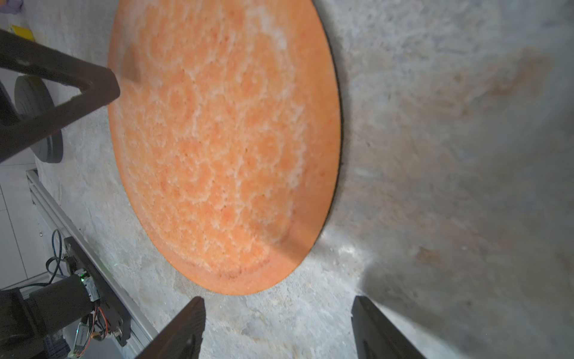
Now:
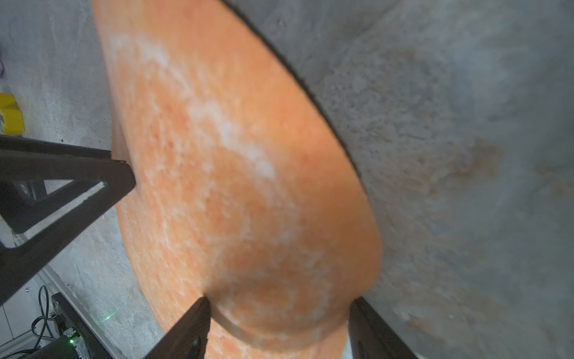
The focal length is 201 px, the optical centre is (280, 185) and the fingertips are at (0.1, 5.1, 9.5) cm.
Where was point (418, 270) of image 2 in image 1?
[436, 201]
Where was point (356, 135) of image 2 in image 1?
[390, 53]
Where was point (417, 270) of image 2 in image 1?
[435, 201]
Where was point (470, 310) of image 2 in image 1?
[485, 240]
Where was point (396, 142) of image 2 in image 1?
[433, 58]
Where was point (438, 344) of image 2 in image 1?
[445, 276]
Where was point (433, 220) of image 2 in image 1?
[461, 145]
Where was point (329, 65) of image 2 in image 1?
out of view
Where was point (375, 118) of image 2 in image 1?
[414, 31]
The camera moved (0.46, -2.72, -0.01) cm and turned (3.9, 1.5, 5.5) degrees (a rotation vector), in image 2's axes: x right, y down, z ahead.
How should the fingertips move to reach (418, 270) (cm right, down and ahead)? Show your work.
Match in image 1: (436, 201)
Lens distortion: small
Corrected for the turn = (436, 201) rotated by (-3.9, -1.5, -5.5) degrees = (430, 200)
Shift in y = 200 - 270 = -70 px
Pixels from centre = 200 - 185 = 15 px
Depth = (focal length * move down - pixels from centre * move ahead) / shift = (201 * (-2.72) - 15 * (-0.01)) / (-70) = (-546.72 - (-0.15)) / (-70) = -546.57 / (-70) = 7.8 cm
Right of the camera ~ 5.4 cm
Down from the camera ~ 3.1 cm
Offset = (right, down, depth) - fingertips = (5.4, 3.1, 7.8) - (0.1, 5.1, 9.5) = (5.3, -2.0, -1.7) cm
Between the fingers? no
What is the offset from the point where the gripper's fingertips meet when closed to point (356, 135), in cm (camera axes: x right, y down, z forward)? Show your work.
Match in image 1: (390, 53)
Lens distortion: small
Corrected for the turn = (390, 53) rotated by (-3.9, -1.5, -5.5) degrees = (367, 64)
Shift in y = 64 - 135 = -71 px
Pixels from centre = 64 - 185 = -121 px
Depth = (focal length * move down - pixels from centre * move ahead) / shift = (201 * (-2.72) - (-121) * (-0.01)) / (-71) = (-546.72 - 1.21) / (-71) = -547.93 / (-71) = 7.7 cm
Right of the camera = (x - centre x) * depth / focal length = (356 - 280) * 7.7 / 201 = 2.9 cm
Down from the camera = (y - centre y) * depth / focal length = (135 - 185) * 7.7 / 201 = -1.9 cm
Offset = (right, down, depth) - fingertips = (2.9, -1.9, 7.7) - (0.1, 5.1, 9.5) = (2.8, -7.0, -1.8) cm
Between the fingers? no
